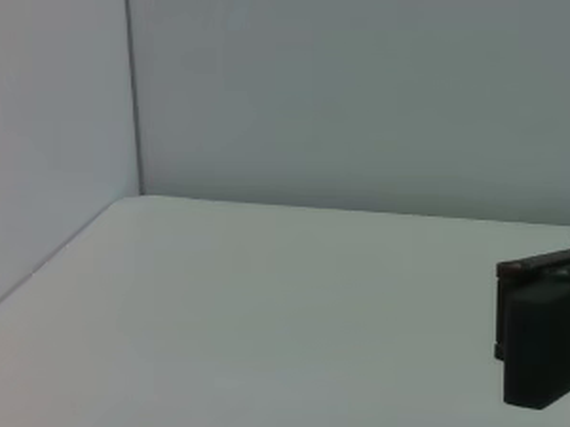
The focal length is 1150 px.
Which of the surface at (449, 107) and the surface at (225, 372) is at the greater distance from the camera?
the surface at (449, 107)

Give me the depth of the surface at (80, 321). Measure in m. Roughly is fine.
roughly 0.65 meters

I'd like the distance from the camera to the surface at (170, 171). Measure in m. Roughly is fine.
roughly 0.84 meters

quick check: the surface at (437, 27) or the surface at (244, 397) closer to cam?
the surface at (244, 397)

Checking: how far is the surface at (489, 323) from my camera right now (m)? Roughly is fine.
roughly 0.65 meters

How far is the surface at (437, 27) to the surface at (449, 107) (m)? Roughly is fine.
roughly 0.06 meters

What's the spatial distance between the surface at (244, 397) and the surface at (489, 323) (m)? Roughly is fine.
roughly 0.16 meters

